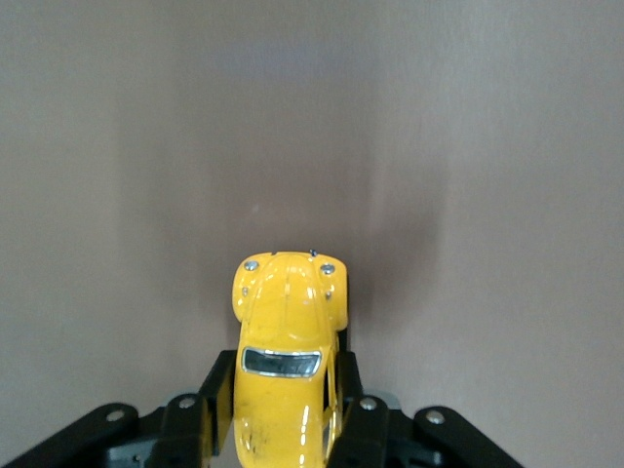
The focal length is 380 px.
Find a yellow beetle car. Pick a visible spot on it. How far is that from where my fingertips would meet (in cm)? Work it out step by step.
Where the fingertips would meet: pixel (289, 372), depth ≈ 16.4 cm
Yellow beetle car: pixel (288, 360), depth ≈ 13.2 cm
Ahead = object depth - fingertip depth = 13.2 - 16.4 = -3.2 cm
Right of the fingertips ≈ 0.2 cm
Down from the fingertips ≈ -1.6 cm
Distance = sqrt(ahead^2 + right^2 + down^2) = sqrt((-3.2)^2 + 0.2^2 + (-1.6)^2) = 3.6 cm
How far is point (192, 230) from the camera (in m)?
0.165
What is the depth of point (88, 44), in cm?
16.2
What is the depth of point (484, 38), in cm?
13.9
